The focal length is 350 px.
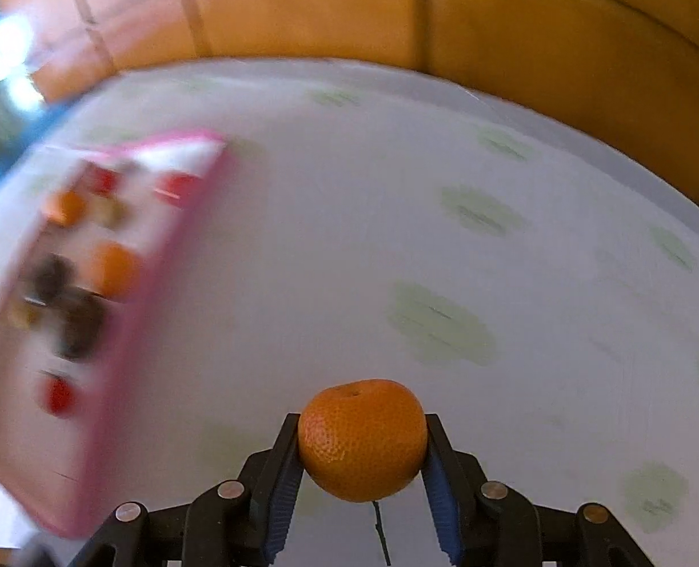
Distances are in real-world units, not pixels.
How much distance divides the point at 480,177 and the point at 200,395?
24.9cm

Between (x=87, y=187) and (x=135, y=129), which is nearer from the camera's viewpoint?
(x=87, y=187)

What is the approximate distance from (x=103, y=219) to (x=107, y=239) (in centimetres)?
1.9

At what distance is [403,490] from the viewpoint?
0.484ft

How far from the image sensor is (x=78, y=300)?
0.188 m

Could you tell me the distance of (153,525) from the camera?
0.060 metres

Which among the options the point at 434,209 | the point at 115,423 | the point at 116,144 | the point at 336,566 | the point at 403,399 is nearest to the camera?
the point at 403,399

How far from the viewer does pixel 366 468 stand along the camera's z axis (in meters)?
0.087

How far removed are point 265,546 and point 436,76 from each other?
447mm

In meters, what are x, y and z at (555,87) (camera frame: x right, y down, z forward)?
(0.215, -0.220, 0.288)

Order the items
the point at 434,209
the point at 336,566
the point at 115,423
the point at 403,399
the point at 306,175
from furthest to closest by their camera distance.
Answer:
the point at 306,175 → the point at 434,209 → the point at 115,423 → the point at 336,566 → the point at 403,399

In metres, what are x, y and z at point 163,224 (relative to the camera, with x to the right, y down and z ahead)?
(-0.144, -0.050, 0.245)

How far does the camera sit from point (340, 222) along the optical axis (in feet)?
0.773

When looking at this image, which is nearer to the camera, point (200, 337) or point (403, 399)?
point (403, 399)

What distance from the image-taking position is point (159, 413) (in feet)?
0.563

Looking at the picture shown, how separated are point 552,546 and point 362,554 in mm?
113

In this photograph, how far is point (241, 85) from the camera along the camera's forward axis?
0.370 metres

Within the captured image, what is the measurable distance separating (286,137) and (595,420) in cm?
31.8

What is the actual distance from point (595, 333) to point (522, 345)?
0.187ft

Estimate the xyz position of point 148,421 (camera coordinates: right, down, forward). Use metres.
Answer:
(-0.119, 0.076, 0.169)

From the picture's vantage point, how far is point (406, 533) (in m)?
0.136

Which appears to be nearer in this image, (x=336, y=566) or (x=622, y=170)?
(x=336, y=566)

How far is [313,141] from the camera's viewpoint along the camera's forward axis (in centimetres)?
28.7
